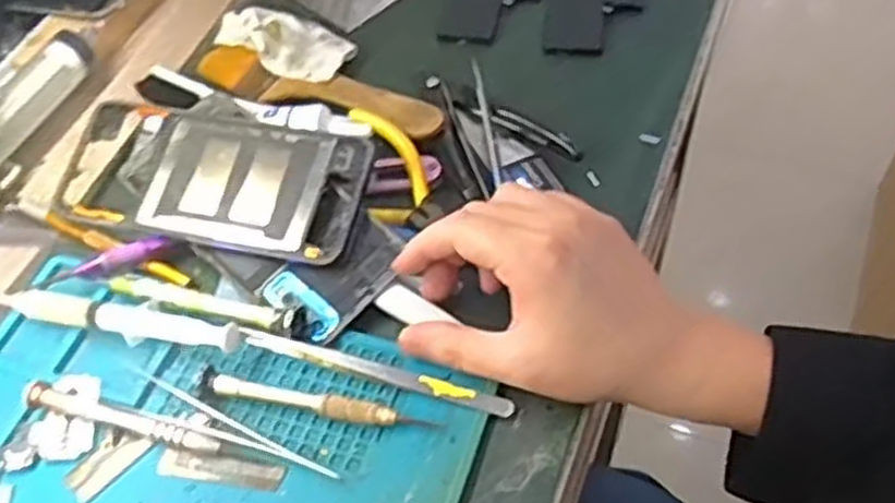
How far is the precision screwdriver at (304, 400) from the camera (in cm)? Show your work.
Edges: (201, 376), (439, 424)
True size parallel to the image plane ≈ 11.3 cm
Apparent size = √((439 - 201)² + (424 - 376)²) = 243 px
Focal length ≈ 830 px
Distance from the camera = focal length · true size / apparent size = 830 · 11.3 / 243 = 38.6 cm
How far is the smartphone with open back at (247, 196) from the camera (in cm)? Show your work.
Edges: (121, 168), (359, 211)
True size parallel to the image plane ≈ 12.6 cm
Apparent size = √((359 - 121)² + (211 - 168)²) = 242 px
Distance from the camera = focal length · true size / apparent size = 830 · 12.6 / 242 = 43.2 cm
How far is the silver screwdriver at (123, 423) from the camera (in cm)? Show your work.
Edges: (25, 390), (220, 447)
True size parallel to the image plane ≈ 9.3 cm
Apparent size = √((220 - 25)² + (447 - 390)²) = 203 px
Distance from the camera = focal length · true size / apparent size = 830 · 9.3 / 203 = 38.0 cm
